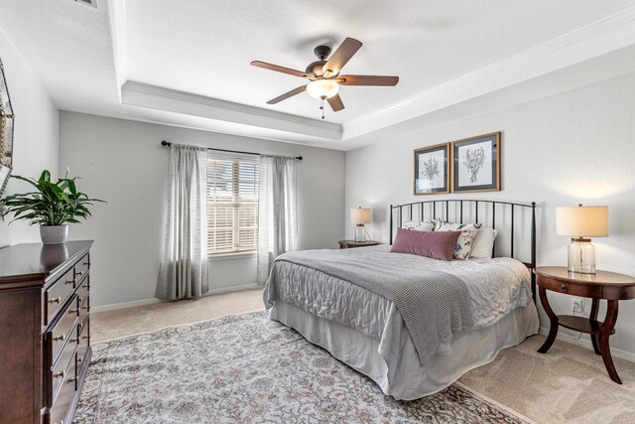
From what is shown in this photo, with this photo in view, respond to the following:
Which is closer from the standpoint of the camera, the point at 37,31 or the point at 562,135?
the point at 37,31

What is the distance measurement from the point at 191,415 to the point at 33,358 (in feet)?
3.22

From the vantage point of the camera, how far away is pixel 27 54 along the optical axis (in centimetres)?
227

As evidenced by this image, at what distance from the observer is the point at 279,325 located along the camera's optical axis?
330 cm

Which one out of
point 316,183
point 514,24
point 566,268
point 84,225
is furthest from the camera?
point 316,183

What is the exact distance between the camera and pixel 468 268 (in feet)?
8.80

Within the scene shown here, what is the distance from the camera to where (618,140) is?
266cm

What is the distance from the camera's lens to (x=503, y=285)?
2.63 metres

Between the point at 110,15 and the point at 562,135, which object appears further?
the point at 562,135

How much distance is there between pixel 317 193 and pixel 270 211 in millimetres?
968

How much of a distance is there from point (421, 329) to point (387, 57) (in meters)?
2.24

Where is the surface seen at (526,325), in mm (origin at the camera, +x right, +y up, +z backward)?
(1950, -1056, -2941)

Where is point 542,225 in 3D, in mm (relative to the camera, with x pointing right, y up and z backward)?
(2247, -139, -3150)

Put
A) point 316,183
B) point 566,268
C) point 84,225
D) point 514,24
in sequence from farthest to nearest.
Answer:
1. point 316,183
2. point 84,225
3. point 566,268
4. point 514,24

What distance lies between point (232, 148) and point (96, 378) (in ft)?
10.6

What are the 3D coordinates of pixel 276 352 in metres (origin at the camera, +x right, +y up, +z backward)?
(-0.35, -1.20, -2.70)

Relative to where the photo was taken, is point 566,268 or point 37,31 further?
point 566,268

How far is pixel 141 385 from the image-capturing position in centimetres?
218

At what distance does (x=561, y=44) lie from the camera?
2445 millimetres

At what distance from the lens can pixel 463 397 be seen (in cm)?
204

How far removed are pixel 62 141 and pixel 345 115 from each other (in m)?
3.44

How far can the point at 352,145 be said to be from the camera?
5.30 meters

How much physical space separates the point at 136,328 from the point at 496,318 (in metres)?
3.37
